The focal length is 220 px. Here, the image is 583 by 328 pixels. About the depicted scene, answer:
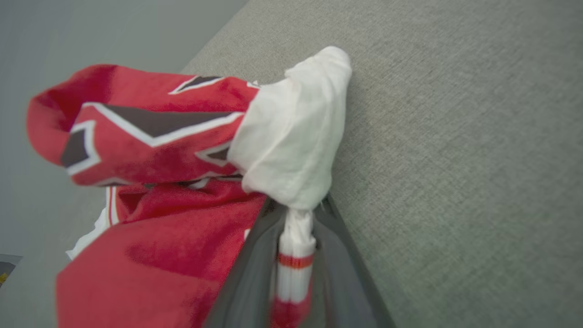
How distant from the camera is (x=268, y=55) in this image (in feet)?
0.68

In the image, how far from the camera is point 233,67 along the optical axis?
0.735 feet

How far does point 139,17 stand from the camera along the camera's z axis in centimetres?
41.3

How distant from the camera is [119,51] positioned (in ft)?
1.42

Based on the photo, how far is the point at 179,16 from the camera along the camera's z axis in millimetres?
439

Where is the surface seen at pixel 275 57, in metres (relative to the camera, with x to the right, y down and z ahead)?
(-0.013, -0.095, 0.200)

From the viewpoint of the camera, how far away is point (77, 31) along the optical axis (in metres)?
0.38

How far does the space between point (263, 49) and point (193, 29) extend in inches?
13.55

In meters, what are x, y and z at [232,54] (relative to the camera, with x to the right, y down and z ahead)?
(-0.063, -0.118, 0.241)

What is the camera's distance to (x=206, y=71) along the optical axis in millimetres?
249

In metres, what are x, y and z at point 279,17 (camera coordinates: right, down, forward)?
(-0.011, -0.154, 0.234)

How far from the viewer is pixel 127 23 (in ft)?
1.35

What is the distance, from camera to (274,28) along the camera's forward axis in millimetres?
226
